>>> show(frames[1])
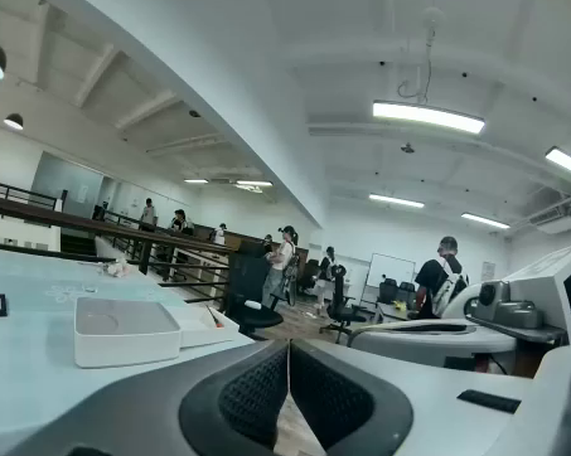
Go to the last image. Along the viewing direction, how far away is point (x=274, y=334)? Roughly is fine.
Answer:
around 2.5m
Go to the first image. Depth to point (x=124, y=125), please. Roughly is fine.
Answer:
around 4.3m
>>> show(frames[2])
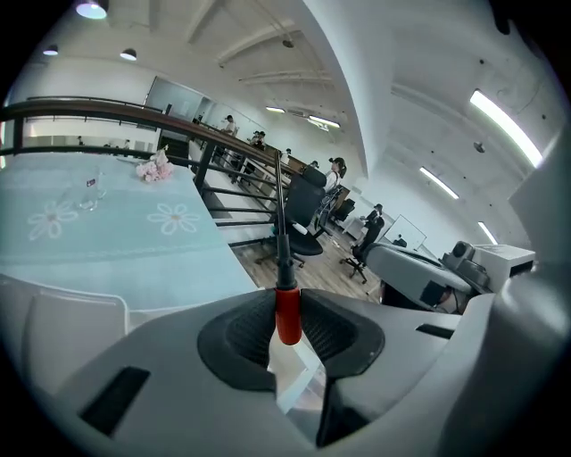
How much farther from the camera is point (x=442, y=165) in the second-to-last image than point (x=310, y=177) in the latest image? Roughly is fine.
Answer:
1.7m
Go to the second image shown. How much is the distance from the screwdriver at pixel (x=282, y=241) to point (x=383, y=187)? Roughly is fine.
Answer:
around 5.5m
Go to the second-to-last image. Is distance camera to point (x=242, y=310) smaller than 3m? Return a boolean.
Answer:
true
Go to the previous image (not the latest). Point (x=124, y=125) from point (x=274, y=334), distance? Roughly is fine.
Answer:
around 6.7m
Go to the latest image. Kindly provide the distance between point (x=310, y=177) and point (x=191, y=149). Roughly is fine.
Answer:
around 5.3m
